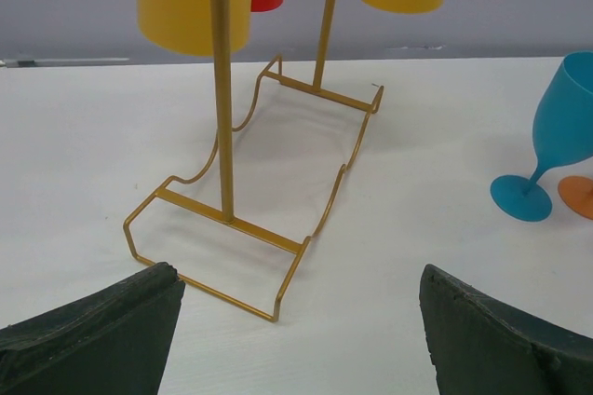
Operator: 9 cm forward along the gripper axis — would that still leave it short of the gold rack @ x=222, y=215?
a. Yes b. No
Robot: a. Yes
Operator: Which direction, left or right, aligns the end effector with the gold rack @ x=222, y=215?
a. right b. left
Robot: b. left
